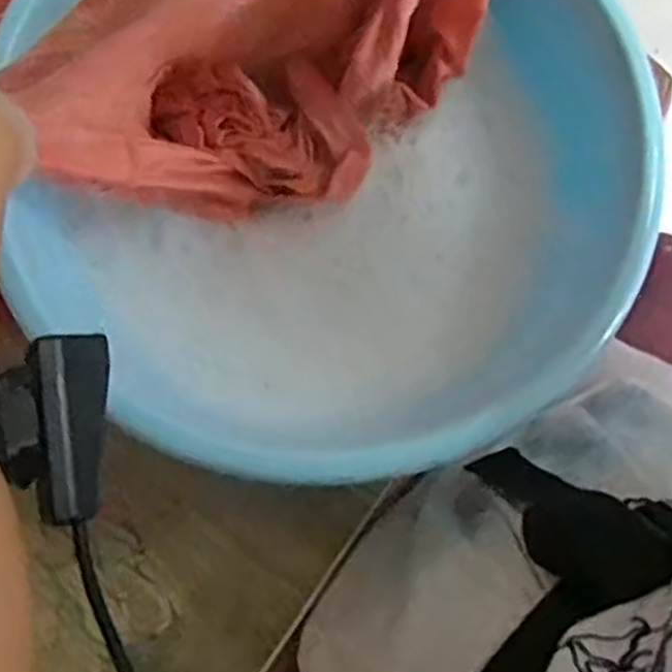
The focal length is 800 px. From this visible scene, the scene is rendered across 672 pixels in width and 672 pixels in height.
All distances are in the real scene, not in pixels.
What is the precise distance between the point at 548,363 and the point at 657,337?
0.44 metres

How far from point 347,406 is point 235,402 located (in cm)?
6.7

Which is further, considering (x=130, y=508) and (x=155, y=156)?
(x=130, y=508)

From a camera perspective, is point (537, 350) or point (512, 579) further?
point (537, 350)

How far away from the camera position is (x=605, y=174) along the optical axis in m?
0.48

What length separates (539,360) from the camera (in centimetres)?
47.8

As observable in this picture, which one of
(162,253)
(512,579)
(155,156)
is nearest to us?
(512,579)

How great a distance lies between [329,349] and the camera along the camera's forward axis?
1.658 feet

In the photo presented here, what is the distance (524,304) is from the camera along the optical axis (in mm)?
498

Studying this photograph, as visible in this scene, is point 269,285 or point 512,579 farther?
point 269,285

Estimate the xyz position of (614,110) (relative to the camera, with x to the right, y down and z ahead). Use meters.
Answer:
(0.173, -0.139, 0.480)

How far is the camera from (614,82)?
476 mm

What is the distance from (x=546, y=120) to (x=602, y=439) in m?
0.20

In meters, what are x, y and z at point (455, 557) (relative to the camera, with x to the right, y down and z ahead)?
(0.060, 0.109, 0.418)

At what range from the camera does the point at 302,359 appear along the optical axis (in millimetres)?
502

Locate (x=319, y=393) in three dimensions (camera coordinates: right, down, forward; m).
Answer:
(-0.010, 0.034, 0.495)

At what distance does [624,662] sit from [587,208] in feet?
0.87

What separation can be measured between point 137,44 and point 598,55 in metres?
0.28

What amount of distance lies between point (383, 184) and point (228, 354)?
14.8 cm

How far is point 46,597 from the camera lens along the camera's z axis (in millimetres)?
525

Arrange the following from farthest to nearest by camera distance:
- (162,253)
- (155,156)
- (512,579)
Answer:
(162,253)
(155,156)
(512,579)

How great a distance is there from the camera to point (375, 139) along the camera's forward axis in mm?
513

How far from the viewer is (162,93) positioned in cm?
50.0
